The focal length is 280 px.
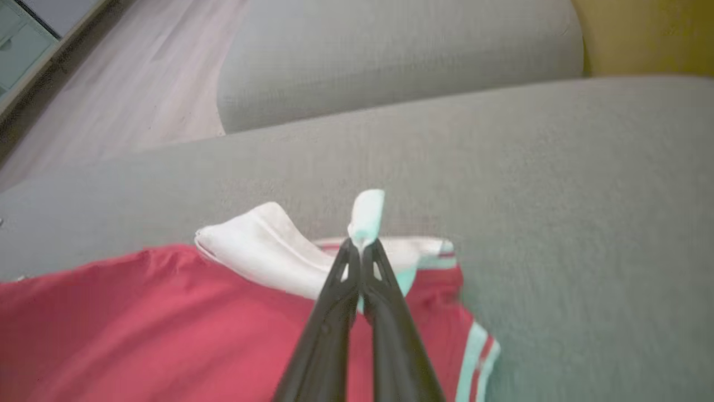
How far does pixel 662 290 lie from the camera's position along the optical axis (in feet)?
0.488

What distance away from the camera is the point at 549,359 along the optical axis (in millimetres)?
147

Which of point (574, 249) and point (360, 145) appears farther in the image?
point (360, 145)

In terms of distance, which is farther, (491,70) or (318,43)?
(318,43)

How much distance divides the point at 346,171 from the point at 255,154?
0.381ft

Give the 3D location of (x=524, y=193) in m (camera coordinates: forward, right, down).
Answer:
(0.197, 0.120, -0.022)

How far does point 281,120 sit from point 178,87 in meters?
1.203

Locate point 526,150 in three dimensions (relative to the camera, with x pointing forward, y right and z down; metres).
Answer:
(0.217, 0.135, -0.058)

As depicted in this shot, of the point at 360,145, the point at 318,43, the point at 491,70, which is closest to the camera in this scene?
the point at 360,145

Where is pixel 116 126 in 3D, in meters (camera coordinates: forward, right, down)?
(1.260, -1.140, -0.459)

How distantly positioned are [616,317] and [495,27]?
35.8 centimetres

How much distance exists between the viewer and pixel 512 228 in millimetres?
186

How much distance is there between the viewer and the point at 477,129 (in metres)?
0.242

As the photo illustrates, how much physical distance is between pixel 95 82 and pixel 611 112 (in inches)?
96.65

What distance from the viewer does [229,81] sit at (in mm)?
455

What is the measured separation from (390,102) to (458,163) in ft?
0.661

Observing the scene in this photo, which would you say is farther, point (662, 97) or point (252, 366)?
point (662, 97)

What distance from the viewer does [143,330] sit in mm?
186

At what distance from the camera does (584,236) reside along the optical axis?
0.172 m

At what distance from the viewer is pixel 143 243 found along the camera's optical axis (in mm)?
266

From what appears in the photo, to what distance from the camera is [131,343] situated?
18.4 cm

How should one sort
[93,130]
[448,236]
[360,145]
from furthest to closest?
1. [93,130]
2. [360,145]
3. [448,236]

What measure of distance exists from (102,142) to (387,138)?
5.155ft
